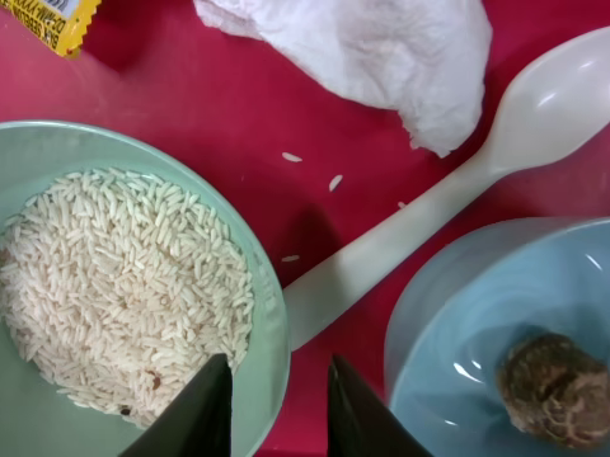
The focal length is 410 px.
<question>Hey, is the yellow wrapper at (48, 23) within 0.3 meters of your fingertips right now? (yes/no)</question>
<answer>Yes</answer>
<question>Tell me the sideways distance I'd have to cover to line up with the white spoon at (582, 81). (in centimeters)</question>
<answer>right: 9.3</answer>
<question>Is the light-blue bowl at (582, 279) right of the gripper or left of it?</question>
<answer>right</answer>
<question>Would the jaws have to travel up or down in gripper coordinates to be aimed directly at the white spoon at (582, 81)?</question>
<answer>up</answer>
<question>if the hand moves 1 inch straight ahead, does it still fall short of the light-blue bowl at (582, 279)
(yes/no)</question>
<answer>Yes</answer>
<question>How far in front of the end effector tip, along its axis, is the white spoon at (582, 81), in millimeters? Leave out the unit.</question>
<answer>63</answer>
